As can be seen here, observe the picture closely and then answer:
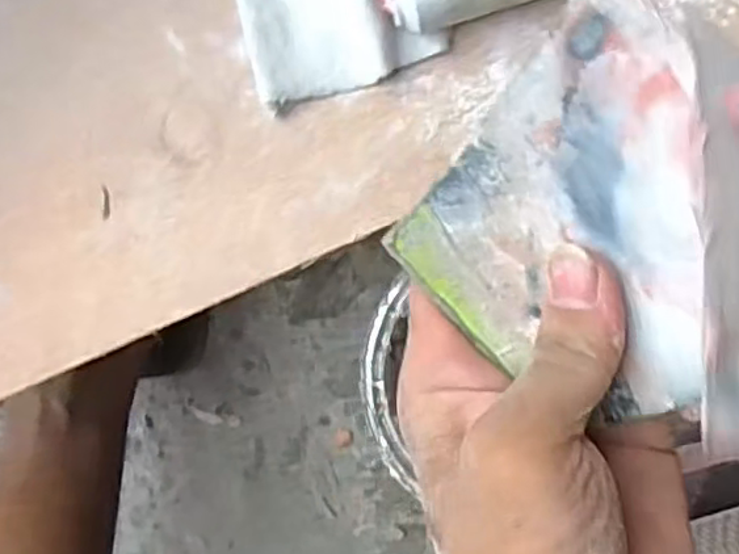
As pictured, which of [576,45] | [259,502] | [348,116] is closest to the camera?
[576,45]

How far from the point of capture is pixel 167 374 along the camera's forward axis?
26.13 inches

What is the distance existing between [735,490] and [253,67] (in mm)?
491

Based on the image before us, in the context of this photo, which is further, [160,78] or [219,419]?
[219,419]

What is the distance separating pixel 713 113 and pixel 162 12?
0.30 m

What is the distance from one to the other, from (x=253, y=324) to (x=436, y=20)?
37.5cm

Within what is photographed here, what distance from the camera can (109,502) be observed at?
0.53 metres

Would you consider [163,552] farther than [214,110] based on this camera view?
Yes

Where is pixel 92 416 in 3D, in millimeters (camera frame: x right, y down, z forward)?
(-175, 87, 534)

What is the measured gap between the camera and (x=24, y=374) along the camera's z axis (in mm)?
404

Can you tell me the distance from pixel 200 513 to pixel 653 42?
1.841 feet

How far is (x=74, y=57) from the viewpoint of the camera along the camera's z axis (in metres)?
0.40

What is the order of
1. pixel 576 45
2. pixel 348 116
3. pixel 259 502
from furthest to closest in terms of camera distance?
pixel 259 502
pixel 348 116
pixel 576 45

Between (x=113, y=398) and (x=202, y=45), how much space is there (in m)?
0.26

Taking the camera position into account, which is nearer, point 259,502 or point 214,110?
point 214,110

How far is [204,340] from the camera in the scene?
66.3 cm

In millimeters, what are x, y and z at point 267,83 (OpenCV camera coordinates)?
(-48, -92, 373)

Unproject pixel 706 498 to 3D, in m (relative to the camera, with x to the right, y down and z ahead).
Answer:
(0.267, 0.174, 0.616)

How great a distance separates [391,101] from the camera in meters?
0.38

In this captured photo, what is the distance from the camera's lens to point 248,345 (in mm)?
663

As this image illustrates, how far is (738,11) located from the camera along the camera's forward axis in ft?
1.16

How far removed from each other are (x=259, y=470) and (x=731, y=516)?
1.168ft

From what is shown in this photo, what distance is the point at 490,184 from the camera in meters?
0.22
